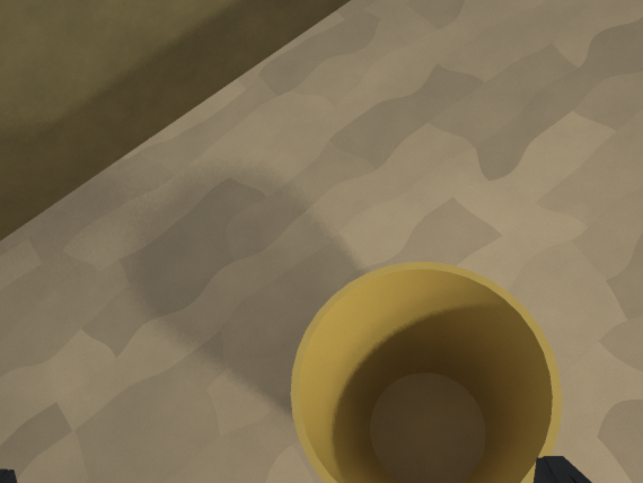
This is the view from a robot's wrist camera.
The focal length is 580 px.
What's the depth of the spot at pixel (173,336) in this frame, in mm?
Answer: The spot at pixel (173,336) sits about 350 mm away.
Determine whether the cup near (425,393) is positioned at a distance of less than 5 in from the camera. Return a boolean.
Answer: False
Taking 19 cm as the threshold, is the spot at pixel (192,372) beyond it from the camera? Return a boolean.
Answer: True
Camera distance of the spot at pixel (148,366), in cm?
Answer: Somewhere near 34.5 cm.
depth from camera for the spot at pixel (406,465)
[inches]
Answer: 11.5 in or so.
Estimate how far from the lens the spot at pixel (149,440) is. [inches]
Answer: Close to 12.8 in.
